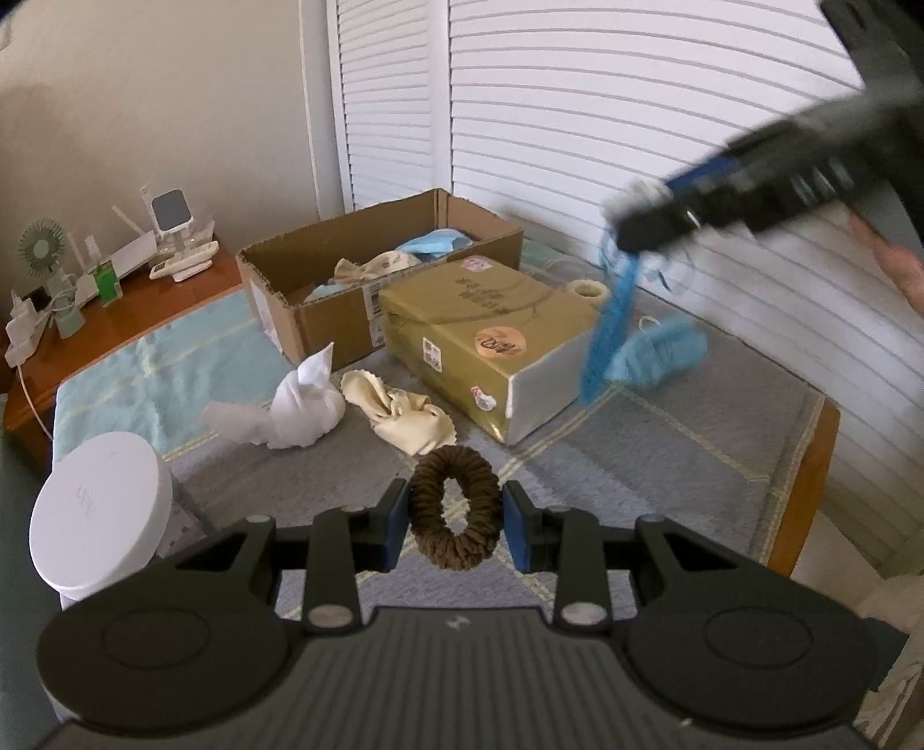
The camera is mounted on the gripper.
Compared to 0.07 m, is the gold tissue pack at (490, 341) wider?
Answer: Yes
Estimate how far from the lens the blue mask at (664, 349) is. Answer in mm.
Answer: 274 mm
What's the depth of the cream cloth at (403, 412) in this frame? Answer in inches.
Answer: 10 in
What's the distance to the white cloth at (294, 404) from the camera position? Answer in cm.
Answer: 25 cm
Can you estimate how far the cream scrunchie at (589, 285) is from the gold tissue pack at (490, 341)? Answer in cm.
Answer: 17 cm
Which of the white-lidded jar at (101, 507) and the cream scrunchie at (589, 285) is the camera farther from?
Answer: The cream scrunchie
